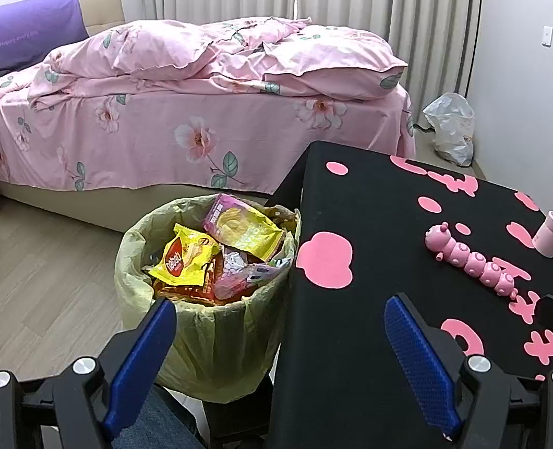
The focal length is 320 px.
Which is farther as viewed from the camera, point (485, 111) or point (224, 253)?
point (485, 111)

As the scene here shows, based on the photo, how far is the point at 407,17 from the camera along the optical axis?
5.914 feet

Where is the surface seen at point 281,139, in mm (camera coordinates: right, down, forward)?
(12, -195, 717)

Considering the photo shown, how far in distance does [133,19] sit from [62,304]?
2503 millimetres

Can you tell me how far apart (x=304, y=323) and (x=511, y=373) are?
8.92 inches

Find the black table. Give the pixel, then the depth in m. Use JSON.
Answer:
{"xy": [361, 304], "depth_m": 0.300}

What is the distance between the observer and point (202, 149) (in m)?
0.787

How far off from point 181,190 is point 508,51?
1.820 m

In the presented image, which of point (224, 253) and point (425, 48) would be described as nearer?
point (224, 253)

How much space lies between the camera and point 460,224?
1.461 feet

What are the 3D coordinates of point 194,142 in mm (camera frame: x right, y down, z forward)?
(-208, -208, 780)

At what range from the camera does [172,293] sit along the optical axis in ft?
1.099

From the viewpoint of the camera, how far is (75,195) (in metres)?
1.041

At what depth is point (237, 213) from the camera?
43.6 centimetres

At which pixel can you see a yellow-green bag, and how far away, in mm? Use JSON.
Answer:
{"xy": [204, 330], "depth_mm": 307}

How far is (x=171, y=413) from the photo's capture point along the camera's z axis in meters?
0.286

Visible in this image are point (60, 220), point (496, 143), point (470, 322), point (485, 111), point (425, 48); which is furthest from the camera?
point (425, 48)

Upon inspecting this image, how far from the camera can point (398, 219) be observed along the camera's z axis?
431 mm

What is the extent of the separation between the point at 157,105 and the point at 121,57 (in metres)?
0.172

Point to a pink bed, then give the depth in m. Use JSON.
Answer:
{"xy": [204, 106], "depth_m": 0.717}
